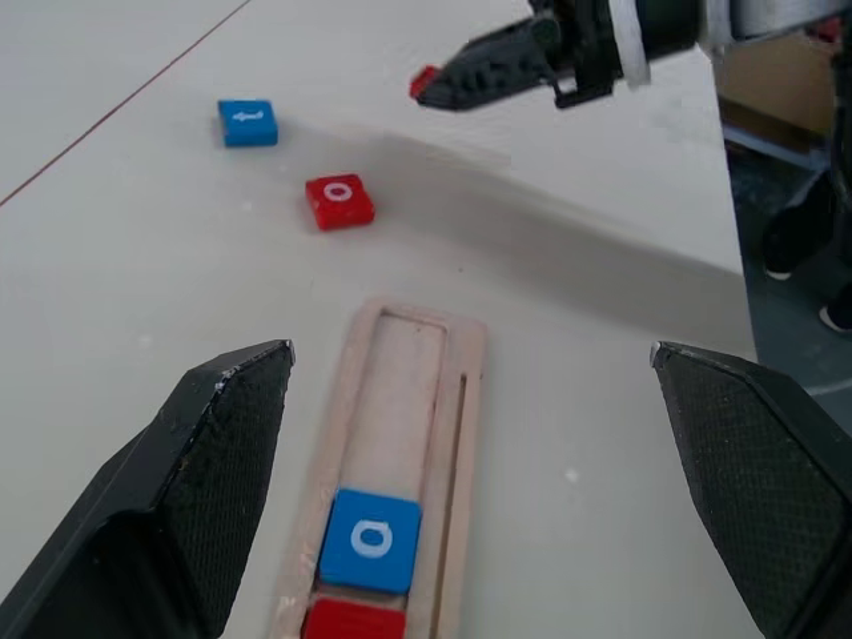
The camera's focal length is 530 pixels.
Which direction in the image, down or up, should the wooden tray at 404,416 be moved toward the blue block at 374,529? down
Is the width of the blue block at 374,529 smaller than 0.057 m? yes
